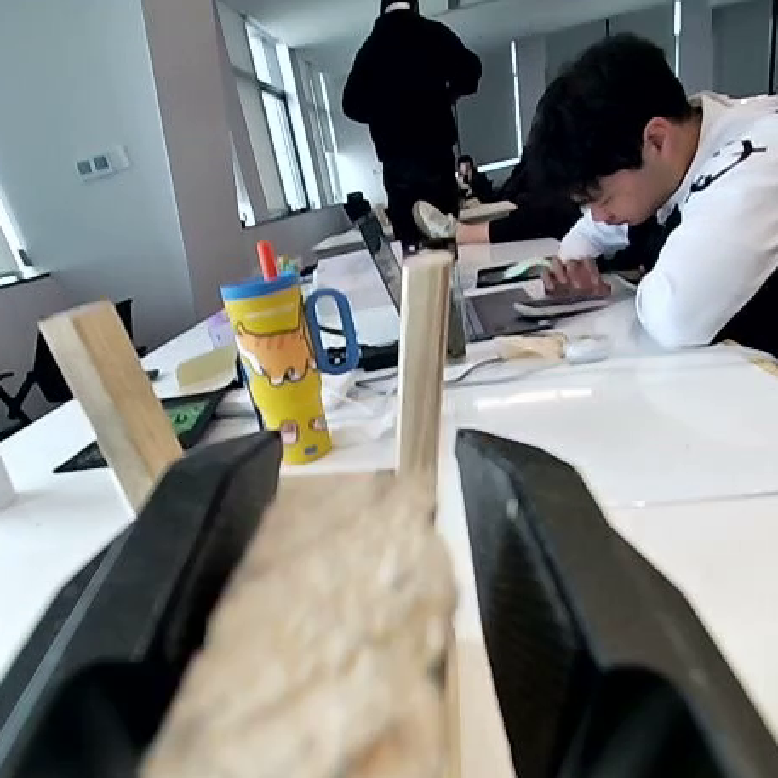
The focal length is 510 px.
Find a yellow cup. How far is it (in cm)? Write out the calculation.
Location: (280, 343)
Edges: (279, 278), (327, 452)
Size in the image = sqrt((327 - 279)**2 + (452 - 278)**2) = 180 px
Actual size ~ 20.5 cm
Depth = focal length * actual size / size in the image = 510 * 20.5 / 180 = 58.1 cm
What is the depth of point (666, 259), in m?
0.693
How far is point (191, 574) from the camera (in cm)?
6.2
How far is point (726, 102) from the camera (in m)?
0.743
